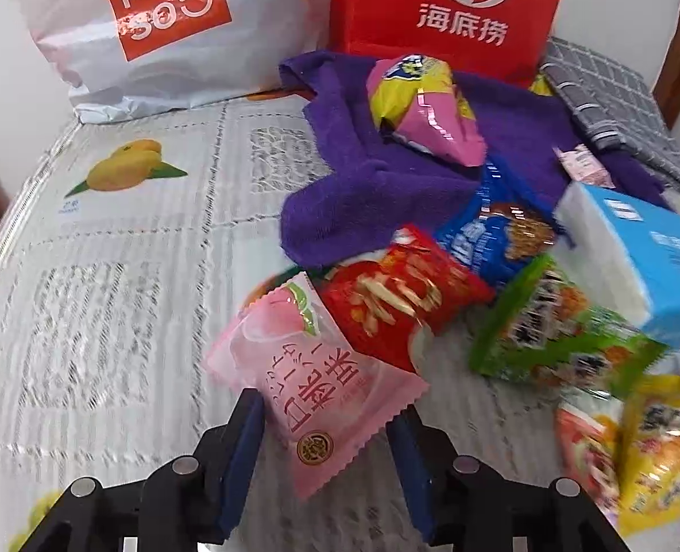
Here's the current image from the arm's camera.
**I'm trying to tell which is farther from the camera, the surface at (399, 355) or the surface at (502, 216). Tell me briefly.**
The surface at (502, 216) is further away.

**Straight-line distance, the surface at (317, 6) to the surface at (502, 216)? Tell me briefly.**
Looks like 0.278 m.

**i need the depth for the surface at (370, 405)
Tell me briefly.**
Looks like 0.104 m.

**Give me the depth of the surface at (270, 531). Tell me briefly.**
I'd estimate 0.096 m.

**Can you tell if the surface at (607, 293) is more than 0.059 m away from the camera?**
yes

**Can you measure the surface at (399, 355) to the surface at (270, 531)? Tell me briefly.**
Estimated: 0.081 m.

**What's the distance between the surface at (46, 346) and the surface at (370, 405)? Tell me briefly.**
Somewhere around 0.152 m.

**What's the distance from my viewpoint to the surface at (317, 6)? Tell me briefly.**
Roughly 0.269 m from the viewpoint.

